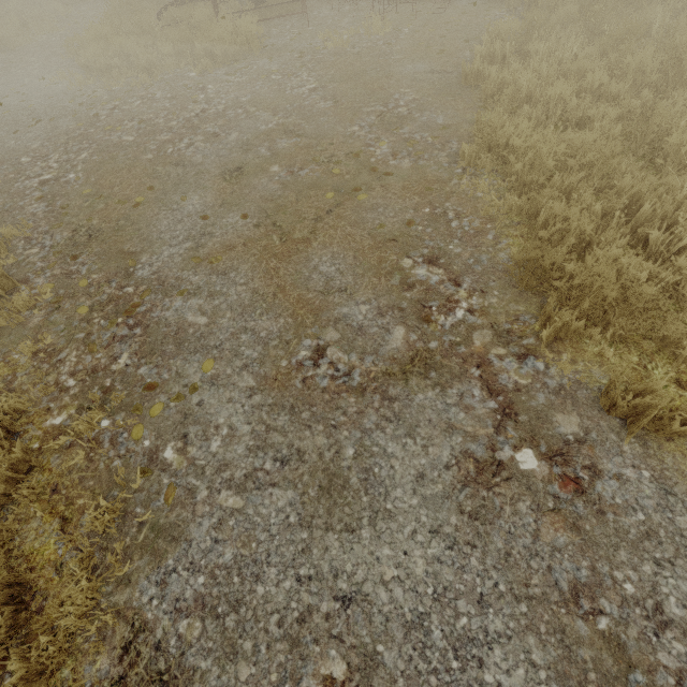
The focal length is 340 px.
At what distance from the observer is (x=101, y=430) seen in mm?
3014

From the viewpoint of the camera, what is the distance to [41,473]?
9.35 feet

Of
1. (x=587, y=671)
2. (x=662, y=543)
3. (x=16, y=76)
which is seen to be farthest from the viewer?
(x=16, y=76)

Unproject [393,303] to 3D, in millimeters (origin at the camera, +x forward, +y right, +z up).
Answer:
(3475, 505, 407)

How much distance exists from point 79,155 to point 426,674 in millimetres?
8441

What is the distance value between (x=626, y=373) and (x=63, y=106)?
36.3 ft

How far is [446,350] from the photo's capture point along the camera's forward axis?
311cm

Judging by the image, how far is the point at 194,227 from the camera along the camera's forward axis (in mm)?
4551

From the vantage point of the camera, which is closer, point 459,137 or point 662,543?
point 662,543

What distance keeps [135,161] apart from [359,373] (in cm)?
559

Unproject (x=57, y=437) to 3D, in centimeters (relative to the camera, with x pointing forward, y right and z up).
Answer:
(302, -252, -83)

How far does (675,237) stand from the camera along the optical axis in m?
3.25

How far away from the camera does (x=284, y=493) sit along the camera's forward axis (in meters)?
2.56

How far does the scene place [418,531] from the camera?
234 centimetres

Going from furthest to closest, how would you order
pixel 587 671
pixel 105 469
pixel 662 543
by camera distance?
pixel 105 469
pixel 662 543
pixel 587 671

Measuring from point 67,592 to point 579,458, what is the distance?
3590 millimetres

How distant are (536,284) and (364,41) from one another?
314 inches

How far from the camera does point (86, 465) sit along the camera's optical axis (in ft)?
9.36

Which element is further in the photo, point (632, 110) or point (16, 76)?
point (16, 76)

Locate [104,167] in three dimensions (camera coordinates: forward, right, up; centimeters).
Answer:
(574, -399, 293)

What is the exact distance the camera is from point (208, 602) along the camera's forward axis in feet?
7.34

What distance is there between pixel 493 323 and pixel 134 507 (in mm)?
3372

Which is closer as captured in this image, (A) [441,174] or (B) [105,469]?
(B) [105,469]
